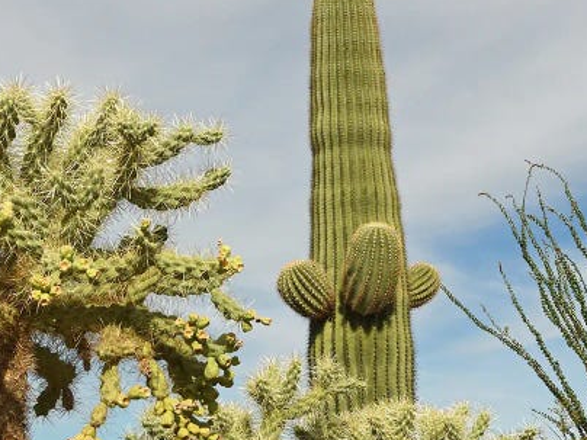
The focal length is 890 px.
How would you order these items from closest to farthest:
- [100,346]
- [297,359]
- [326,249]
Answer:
[100,346] < [297,359] < [326,249]

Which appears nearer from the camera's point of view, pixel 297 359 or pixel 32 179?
pixel 32 179

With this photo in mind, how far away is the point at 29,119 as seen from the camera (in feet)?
16.8

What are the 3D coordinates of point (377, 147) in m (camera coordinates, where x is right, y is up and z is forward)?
(1.13, 0.98, 12.01)

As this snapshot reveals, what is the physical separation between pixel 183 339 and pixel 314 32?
9005 millimetres

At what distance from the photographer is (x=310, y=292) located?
1083 centimetres

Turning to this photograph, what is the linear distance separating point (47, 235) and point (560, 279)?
3.63 meters

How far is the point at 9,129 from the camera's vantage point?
505 centimetres

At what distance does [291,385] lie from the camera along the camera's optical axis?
254 inches

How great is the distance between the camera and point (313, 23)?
42.8ft

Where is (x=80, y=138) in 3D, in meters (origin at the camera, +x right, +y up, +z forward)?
(-1.18, 0.45, 5.09)

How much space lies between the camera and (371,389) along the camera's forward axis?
34.3ft

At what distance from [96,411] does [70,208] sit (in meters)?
1.17

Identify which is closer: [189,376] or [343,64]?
[189,376]

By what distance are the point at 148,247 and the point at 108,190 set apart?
0.41 metres

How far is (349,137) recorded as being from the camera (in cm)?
1200

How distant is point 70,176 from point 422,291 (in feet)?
24.0

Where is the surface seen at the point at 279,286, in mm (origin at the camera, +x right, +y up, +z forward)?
(-169, -833, 11114)

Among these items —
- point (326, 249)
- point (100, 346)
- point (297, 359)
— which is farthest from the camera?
point (326, 249)

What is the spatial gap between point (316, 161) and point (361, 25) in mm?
2134

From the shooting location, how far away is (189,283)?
15.6 ft

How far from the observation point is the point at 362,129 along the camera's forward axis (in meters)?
12.0

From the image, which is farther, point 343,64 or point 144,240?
point 343,64
